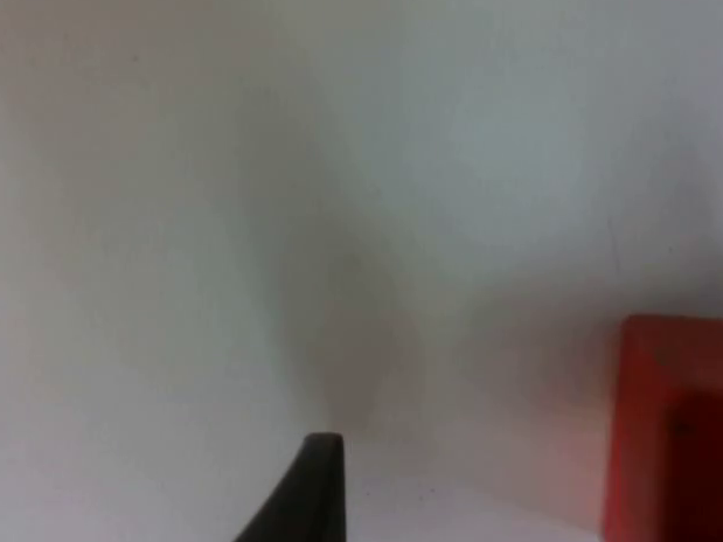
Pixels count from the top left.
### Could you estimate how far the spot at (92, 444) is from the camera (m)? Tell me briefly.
The spot at (92, 444) is at a depth of 0.133 m.

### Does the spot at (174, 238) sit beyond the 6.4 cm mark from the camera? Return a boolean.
True

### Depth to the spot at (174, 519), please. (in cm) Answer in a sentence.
Seen from the camera, the spot at (174, 519) lies at a depth of 13.8 cm.

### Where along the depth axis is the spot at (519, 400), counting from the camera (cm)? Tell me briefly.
The depth of the spot at (519, 400) is 14.4 cm.

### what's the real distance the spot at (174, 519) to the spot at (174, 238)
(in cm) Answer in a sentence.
In the real scene, the spot at (174, 519) and the spot at (174, 238) are separated by 5.4 cm, point to point.

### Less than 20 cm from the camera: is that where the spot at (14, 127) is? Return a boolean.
True

